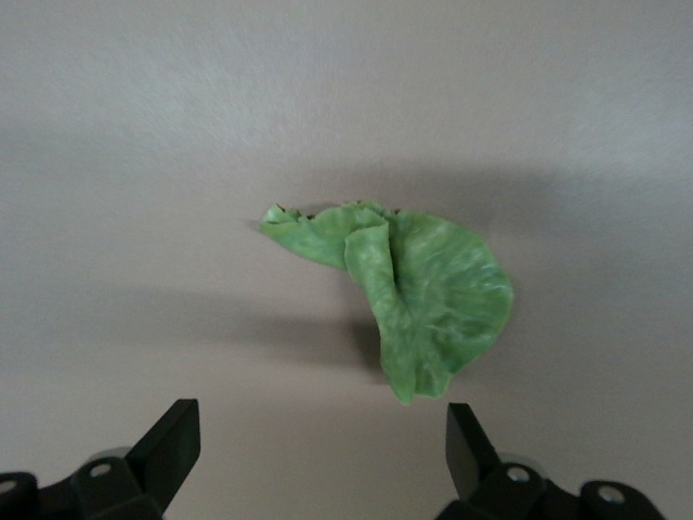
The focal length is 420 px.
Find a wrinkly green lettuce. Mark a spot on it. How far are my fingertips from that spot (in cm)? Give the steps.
Where the fingertips would meet: pixel (323, 423), depth ≈ 16.4 cm
Wrinkly green lettuce: pixel (417, 294), depth ≈ 23.6 cm
Forward = object depth − fingertip depth = 23.6 − 16.4 = 7.2 cm
Right of the fingertips ≈ 4.8 cm
Down from the fingertips ≈ -4.6 cm
Straight-line distance = √(forward² + right² + down²) = √(7.2² + 4.8² + (-4.6)²) = 9.8 cm
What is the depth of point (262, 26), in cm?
20.7
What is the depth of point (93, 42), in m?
0.21
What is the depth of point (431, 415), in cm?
26.6
